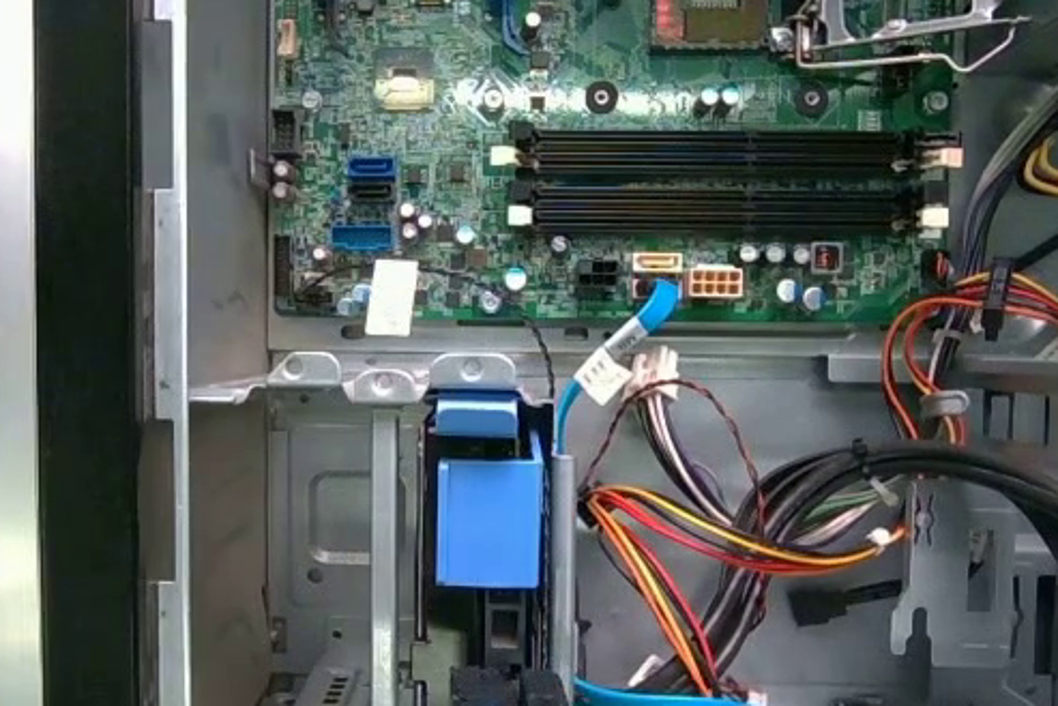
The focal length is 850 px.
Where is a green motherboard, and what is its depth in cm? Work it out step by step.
Location: (516, 65)
Edge pixels: (273, 90), (949, 90)
Span in the image = 949 - 273 = 676 px
Real span ≈ 24.6 cm
Depth = focal length × real span / span in the image = 850 × 24.6 / 676 = 30.9 cm
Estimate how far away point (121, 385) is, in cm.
16.1
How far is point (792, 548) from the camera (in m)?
0.259
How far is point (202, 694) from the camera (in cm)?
23.8
